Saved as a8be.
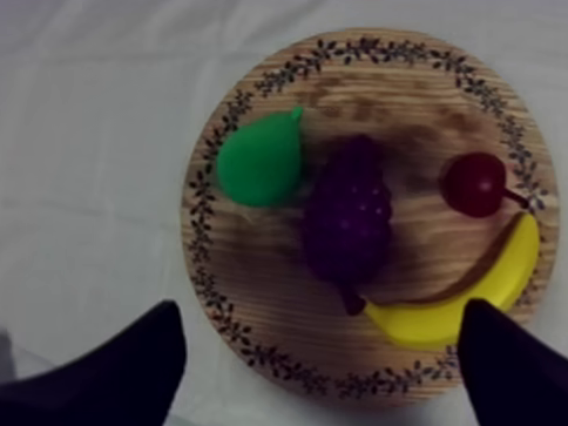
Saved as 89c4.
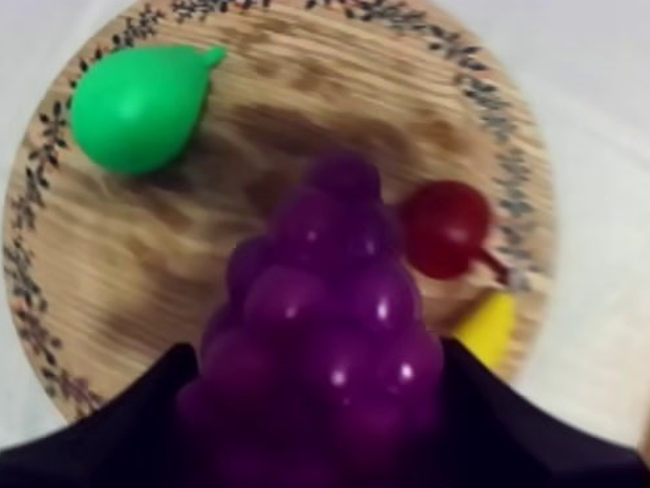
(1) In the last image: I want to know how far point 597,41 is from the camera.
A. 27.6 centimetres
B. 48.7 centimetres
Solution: A. 27.6 centimetres
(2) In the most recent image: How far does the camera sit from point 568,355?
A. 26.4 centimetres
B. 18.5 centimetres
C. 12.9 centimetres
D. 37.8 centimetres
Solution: A. 26.4 centimetres
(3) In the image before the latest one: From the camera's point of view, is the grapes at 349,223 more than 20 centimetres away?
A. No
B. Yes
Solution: B. Yes
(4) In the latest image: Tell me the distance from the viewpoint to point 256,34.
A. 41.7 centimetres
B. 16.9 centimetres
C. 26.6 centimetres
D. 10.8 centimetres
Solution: C. 26.6 centimetres
